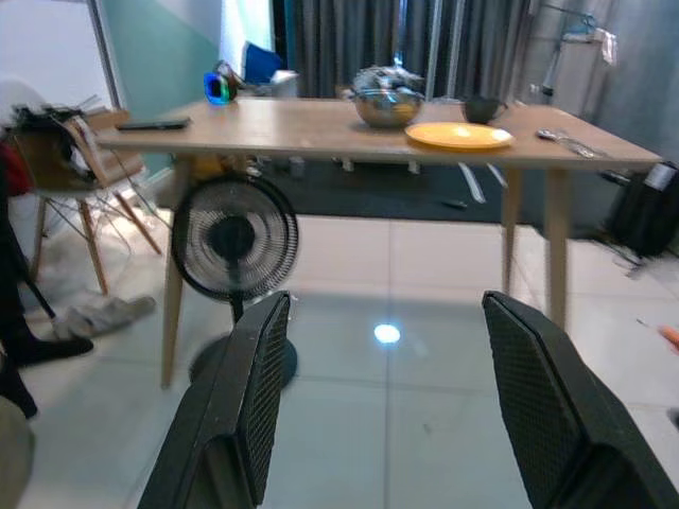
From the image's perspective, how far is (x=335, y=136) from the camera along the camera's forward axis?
91.3 centimetres

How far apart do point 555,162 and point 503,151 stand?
0.096 metres

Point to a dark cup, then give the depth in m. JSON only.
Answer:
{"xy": [484, 109], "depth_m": 0.955}

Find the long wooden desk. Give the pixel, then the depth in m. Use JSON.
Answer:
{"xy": [318, 134], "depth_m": 0.926}

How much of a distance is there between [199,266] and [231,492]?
3.269ft

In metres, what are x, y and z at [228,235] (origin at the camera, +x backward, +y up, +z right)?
(-1.015, 0.026, -0.263)

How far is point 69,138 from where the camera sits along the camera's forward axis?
51.45 inches

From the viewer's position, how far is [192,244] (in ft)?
3.305

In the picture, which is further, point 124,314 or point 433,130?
point 124,314

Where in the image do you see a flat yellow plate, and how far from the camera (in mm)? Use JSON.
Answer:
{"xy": [458, 136], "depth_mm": 895}

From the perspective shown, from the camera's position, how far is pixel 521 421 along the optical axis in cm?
8.4

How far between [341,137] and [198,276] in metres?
0.460

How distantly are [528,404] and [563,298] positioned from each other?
39.02 inches

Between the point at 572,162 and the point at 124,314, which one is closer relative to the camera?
the point at 572,162

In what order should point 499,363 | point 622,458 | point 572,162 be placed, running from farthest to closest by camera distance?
point 572,162, point 499,363, point 622,458

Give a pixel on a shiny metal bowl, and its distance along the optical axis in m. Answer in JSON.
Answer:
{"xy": [386, 106], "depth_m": 0.923}

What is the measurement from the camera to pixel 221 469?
0.064 metres

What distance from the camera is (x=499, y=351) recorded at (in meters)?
0.094

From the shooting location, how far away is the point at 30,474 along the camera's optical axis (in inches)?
37.65

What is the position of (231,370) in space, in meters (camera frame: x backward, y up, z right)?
(-0.074, -0.021, -0.019)

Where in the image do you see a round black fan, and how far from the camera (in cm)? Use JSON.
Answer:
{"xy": [233, 242], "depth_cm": 101.7}

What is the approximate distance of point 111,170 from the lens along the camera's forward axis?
1418 mm
